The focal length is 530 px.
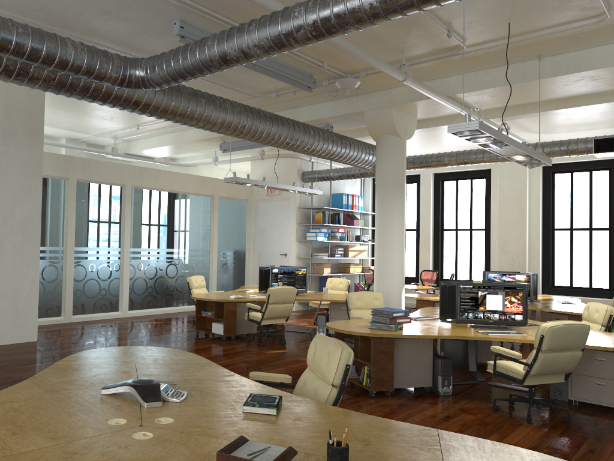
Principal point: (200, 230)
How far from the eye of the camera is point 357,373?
21.5 feet

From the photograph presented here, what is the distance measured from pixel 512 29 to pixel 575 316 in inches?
196

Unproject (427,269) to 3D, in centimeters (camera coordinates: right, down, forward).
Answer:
(657, 112, 1540)

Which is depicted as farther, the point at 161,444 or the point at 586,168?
the point at 586,168

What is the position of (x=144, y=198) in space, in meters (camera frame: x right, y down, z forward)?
(-1.34, -0.75, 12.69)

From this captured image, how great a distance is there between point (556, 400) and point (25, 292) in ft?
24.9

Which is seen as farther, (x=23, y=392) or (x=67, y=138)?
(x=67, y=138)

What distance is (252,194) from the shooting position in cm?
1538

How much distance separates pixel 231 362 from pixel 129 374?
4.10 metres

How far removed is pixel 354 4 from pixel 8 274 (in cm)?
678

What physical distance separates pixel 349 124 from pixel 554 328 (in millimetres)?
6240

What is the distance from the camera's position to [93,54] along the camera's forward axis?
17.7 ft

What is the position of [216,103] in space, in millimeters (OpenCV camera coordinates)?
(213, -1759, 7376)

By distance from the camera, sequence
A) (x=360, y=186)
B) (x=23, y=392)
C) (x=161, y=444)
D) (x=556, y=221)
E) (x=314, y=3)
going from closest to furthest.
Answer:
(x=161, y=444)
(x=23, y=392)
(x=314, y=3)
(x=360, y=186)
(x=556, y=221)

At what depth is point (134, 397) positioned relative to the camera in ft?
10.6

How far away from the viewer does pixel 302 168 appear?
1451 cm

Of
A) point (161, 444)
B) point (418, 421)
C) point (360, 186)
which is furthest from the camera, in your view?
point (360, 186)

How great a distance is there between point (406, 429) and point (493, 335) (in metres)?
3.90

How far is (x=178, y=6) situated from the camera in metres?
6.18

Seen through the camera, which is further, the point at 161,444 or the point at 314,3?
the point at 314,3

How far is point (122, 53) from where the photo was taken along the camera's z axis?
758cm

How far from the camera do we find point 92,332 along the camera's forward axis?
10.0m

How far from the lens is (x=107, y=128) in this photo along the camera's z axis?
502 inches
